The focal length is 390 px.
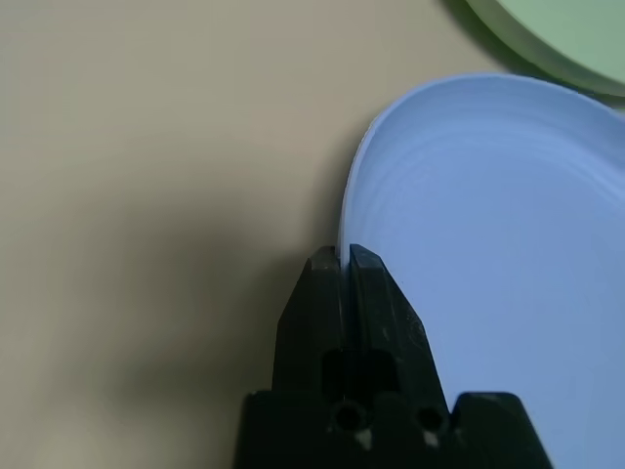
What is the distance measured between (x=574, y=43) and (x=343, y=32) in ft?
0.43

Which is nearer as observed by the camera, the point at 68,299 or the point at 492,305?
the point at 68,299

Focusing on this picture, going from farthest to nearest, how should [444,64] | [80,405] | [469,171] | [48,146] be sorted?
[444,64]
[469,171]
[48,146]
[80,405]

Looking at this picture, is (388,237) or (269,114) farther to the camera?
(269,114)

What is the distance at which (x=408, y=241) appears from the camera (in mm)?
143

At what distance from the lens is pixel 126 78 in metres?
0.15

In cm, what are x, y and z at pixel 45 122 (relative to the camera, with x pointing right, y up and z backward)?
(-9.9, 4.0, -14.0)

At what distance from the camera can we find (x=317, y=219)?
0.497ft

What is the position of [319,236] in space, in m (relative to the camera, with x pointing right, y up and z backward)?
(0.002, -0.002, -0.149)

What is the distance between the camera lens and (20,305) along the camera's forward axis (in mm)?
120

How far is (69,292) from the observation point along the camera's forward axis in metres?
0.12

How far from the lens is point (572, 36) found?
0.693ft

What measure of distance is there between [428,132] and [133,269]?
12.3 cm

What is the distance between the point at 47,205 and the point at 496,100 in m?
0.18

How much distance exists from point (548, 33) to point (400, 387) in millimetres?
224

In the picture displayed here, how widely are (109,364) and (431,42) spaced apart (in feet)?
0.66

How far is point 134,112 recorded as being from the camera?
148mm

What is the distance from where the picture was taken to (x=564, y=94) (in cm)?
16.1

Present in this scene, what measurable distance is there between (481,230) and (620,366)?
0.247ft

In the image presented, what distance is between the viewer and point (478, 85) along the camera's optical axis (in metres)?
0.15

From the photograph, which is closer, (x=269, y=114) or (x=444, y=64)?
(x=269, y=114)

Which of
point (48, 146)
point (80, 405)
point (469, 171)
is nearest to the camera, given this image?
point (80, 405)

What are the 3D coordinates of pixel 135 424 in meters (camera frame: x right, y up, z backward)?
(-0.056, -0.060, -0.117)
